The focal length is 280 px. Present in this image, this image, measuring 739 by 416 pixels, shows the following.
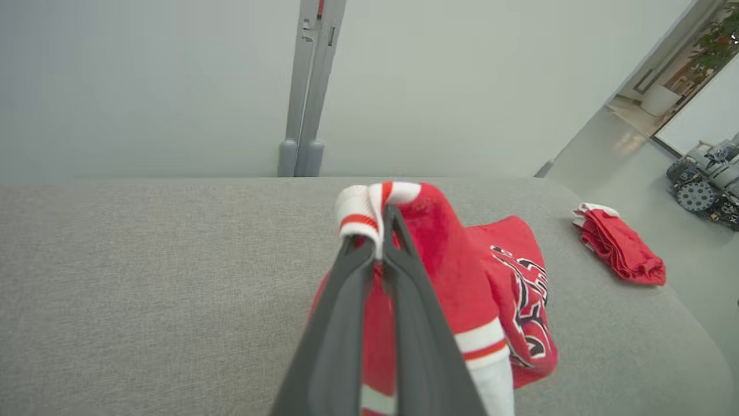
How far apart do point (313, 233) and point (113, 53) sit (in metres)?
0.461

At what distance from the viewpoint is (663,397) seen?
34.0 centimetres

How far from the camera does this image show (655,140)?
10.365 ft

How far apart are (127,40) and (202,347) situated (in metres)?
0.500

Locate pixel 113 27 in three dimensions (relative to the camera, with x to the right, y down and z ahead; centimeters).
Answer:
(-39.8, -26.8, 41.7)

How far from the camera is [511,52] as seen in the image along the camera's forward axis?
2.254 feet

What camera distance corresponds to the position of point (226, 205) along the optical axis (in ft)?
1.107

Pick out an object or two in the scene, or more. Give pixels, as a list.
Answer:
- garment (462,271)

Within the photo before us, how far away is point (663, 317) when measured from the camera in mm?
445

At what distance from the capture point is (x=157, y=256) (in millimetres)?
266

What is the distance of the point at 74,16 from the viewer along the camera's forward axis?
0.390 m

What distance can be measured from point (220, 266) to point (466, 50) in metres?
0.664

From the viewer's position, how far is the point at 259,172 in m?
0.702

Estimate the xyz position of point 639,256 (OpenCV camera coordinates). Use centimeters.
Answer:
(47.7, 10.1, 47.8)

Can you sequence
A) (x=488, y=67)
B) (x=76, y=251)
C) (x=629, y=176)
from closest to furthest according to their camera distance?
1. (x=76, y=251)
2. (x=488, y=67)
3. (x=629, y=176)

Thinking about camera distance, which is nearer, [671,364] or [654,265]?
[671,364]

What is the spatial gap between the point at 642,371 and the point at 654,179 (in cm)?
289.7

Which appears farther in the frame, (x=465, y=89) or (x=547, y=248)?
(x=465, y=89)
